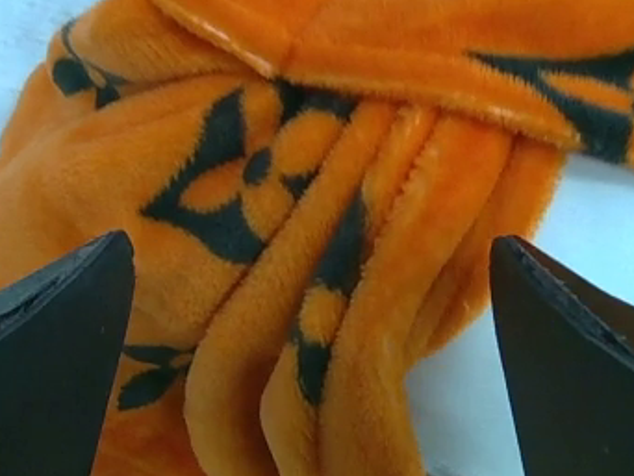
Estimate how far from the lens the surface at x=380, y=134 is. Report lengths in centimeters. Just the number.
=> 17.6
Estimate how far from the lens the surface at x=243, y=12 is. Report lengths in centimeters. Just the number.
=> 17.5
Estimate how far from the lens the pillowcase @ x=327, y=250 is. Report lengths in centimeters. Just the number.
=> 17.7
